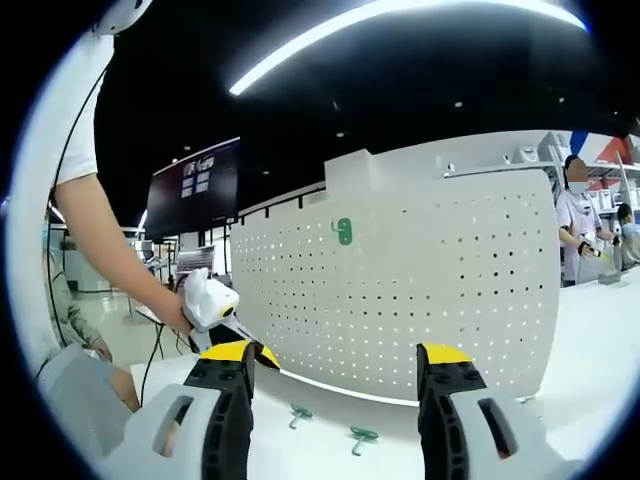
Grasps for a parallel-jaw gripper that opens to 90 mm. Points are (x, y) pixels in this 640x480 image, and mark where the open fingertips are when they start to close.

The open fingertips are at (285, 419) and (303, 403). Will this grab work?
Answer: Yes

